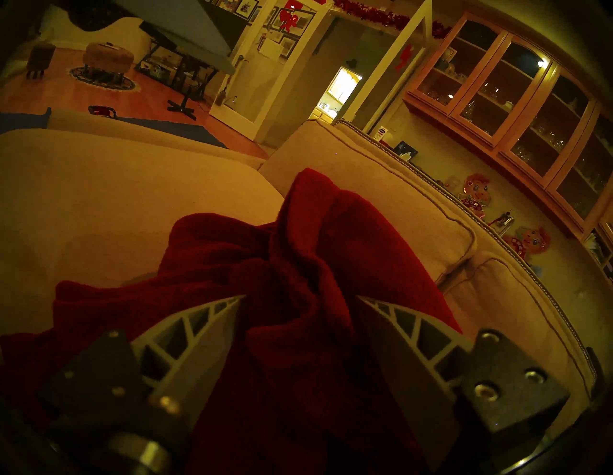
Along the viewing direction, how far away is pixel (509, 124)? About 4.3 ft from the camera.
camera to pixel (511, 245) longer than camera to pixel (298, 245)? Yes
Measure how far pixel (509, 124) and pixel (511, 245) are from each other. Close to 3.0 ft.
